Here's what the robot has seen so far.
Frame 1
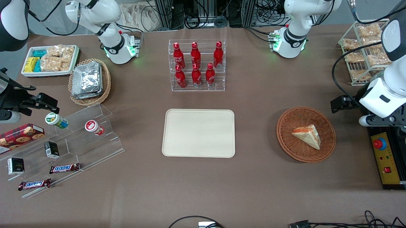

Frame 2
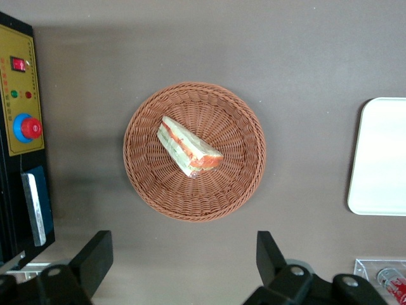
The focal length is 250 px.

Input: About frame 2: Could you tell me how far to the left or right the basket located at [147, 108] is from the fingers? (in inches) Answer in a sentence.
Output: Lining my fingers up with the basket located at [147, 108] takes a sideways move of 3.9 in left.
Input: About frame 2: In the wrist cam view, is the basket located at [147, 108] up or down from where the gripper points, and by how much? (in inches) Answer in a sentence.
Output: In the tool frame, the up-or-down offset from the tool line to the basket located at [147, 108] is 3.6 in up.
